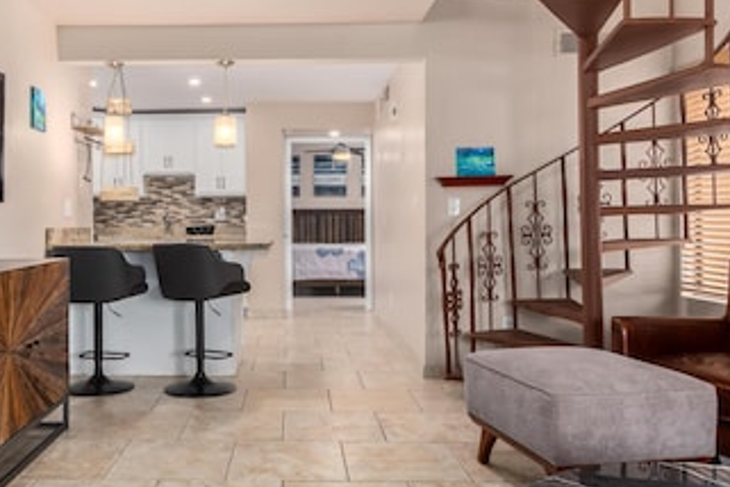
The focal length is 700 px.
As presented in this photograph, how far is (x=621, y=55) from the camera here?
12.5 feet

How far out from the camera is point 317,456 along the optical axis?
3.24 meters

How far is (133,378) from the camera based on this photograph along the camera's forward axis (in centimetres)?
468

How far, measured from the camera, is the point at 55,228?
4640 mm

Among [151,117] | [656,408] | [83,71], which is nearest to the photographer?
[656,408]

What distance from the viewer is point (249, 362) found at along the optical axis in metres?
5.31

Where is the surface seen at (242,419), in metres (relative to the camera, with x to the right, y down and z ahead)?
(-0.69, 0.96, 3.79)

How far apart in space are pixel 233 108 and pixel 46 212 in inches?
168

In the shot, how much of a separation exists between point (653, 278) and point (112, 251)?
358 cm

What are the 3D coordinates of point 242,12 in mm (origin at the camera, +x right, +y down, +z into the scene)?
(-827, -1537, 4504)

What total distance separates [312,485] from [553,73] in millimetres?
3360

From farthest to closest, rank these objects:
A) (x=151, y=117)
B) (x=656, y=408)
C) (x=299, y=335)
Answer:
(x=151, y=117), (x=299, y=335), (x=656, y=408)

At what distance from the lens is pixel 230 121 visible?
6.19m

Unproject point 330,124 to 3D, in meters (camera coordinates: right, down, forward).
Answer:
(-0.43, -1.40, 8.08)

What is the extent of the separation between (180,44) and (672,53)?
3338mm

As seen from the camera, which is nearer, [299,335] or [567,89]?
[567,89]

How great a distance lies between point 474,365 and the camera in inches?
127

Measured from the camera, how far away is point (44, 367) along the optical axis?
3.12 m

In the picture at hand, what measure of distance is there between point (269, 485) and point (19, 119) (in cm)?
271

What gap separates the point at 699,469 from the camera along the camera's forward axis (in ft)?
6.34

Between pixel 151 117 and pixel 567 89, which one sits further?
pixel 151 117

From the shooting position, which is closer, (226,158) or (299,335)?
(299,335)

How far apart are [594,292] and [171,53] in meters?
3.16
